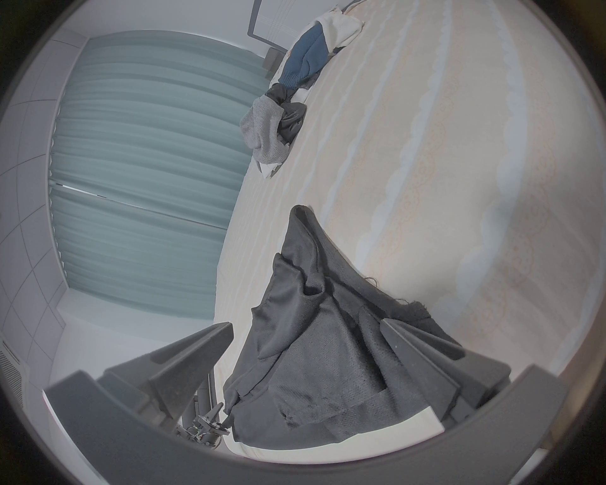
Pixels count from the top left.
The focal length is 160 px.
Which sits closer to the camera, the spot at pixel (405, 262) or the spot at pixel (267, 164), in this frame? the spot at pixel (405, 262)
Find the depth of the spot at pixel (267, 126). 31.5 cm from the camera.
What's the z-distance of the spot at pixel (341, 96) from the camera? 20.7 cm or so.
